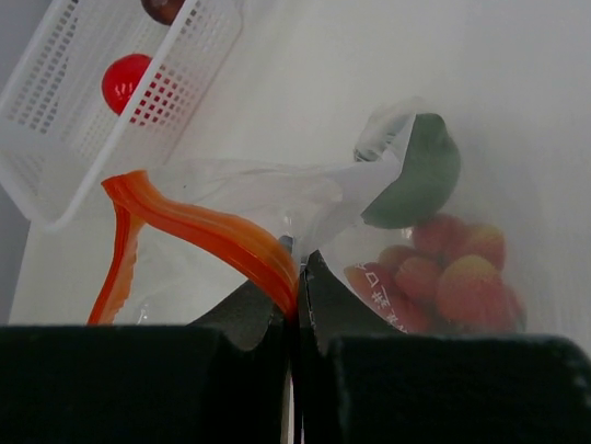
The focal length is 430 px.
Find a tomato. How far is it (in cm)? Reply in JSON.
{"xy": [125, 72], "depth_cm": 47.6}
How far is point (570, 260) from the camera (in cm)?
29.4
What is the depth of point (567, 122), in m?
0.318
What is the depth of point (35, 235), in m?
0.625
